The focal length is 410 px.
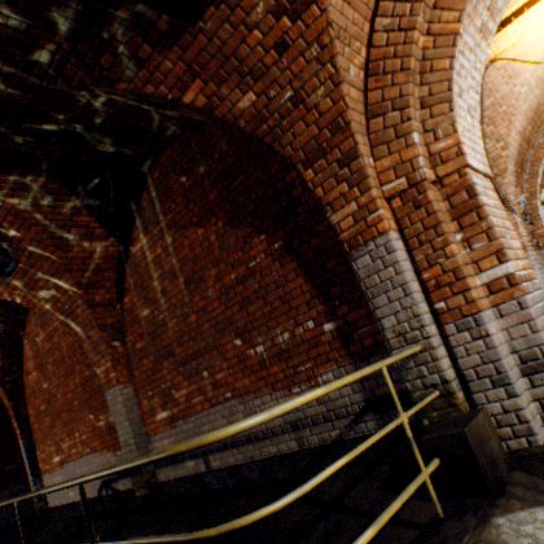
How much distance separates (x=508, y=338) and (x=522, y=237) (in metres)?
5.23

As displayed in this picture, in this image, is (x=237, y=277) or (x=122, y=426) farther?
(x=122, y=426)

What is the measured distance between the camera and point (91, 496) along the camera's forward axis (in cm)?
787

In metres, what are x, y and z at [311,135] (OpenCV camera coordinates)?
(0.36, -1.18, 3.63)

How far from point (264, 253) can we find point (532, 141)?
663cm

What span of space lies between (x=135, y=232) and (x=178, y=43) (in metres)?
3.26

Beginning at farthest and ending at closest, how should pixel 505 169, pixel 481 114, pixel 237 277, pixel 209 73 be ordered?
pixel 505 169
pixel 481 114
pixel 237 277
pixel 209 73

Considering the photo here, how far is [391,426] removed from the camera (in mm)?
2495

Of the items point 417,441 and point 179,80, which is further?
point 179,80

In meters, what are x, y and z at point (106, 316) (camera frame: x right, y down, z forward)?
(-2.48, 0.70, 6.70)

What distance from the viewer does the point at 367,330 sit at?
372 centimetres

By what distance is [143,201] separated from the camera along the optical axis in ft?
20.3

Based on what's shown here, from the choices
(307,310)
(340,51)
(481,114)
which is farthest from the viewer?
(481,114)

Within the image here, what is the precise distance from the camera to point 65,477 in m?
8.62

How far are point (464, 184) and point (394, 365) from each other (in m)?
1.57

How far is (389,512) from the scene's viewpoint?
7.08 feet

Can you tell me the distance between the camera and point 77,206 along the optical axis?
594 centimetres

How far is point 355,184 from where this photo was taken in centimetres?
347

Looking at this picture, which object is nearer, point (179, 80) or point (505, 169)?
point (179, 80)

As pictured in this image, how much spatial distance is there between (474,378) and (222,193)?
3.41m

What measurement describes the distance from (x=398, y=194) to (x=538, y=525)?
2.45 metres

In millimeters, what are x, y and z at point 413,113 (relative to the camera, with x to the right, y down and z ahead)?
(1153, -1271, 3271)

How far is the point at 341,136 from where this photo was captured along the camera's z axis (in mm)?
3472
